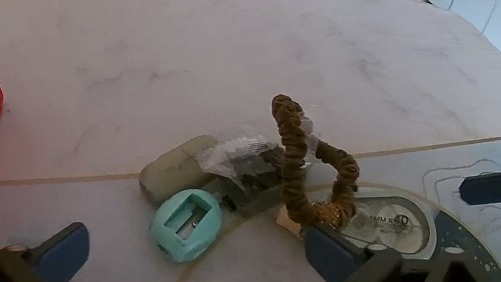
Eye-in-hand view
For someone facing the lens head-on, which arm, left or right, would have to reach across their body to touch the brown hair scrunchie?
Right
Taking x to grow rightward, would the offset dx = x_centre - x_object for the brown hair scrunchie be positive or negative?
Negative
